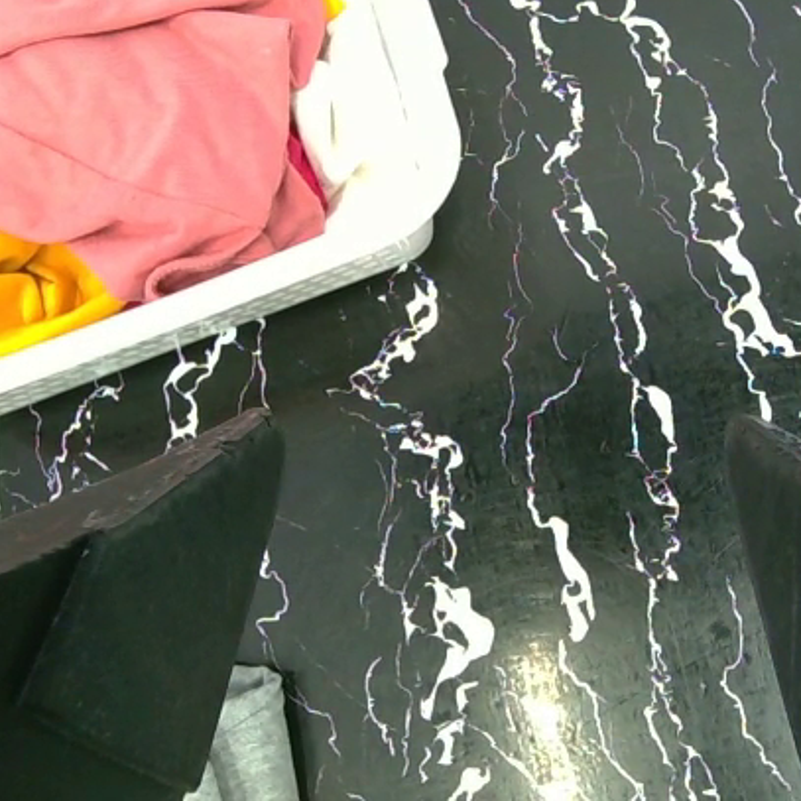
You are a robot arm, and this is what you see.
Q: tool tip to the white basket at (378, 231), distance please
Measure in m. Roughly is fine. Leave out the unit.
A: 0.15
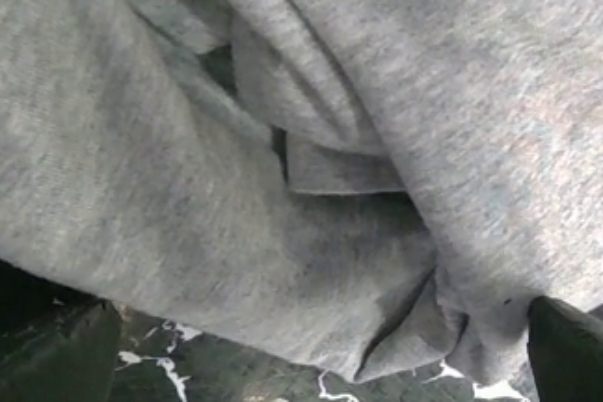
Q: tool tip to the grey t-shirt at (531, 8), distance please
Measure in m. Roughly is fine. Leave out the unit.
A: 0.07
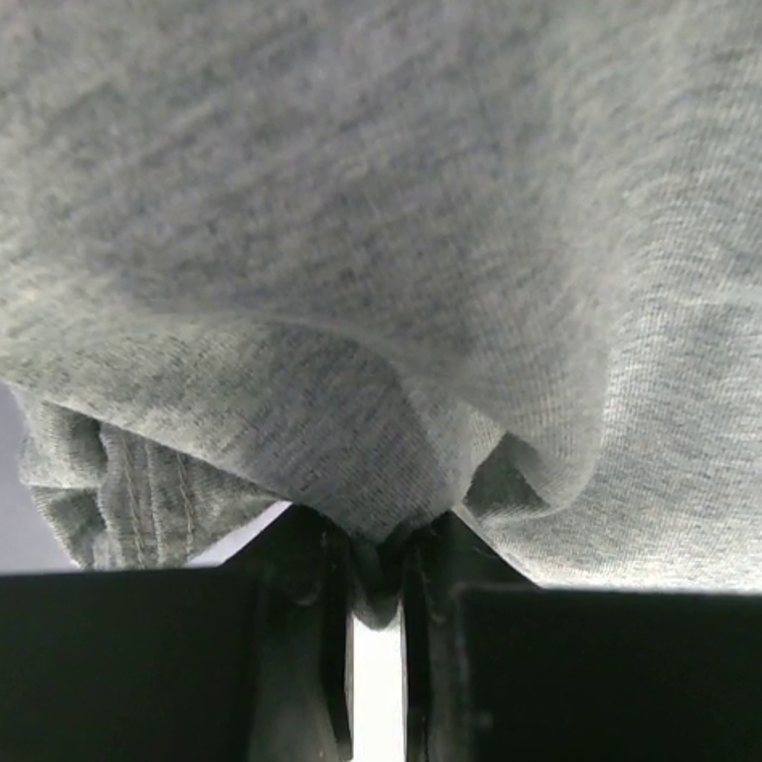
Q: tool tip to the grey t-shirt at (232, 174), distance please
Measure in m. Roughly is fine. Leave out the unit.
A: 0.08
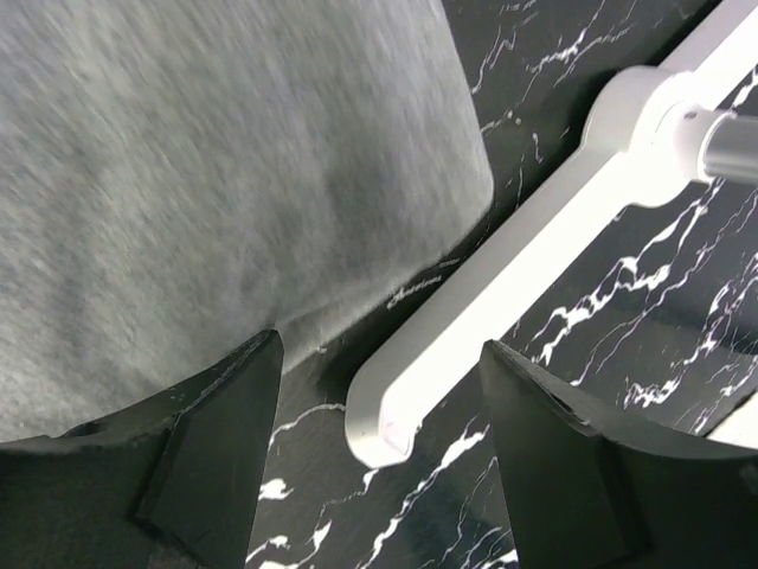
Q: tool tip to the grey t-shirt at (227, 168), distance please
Measure in m. Roughly is fine. Leave out the unit.
A: 0.07
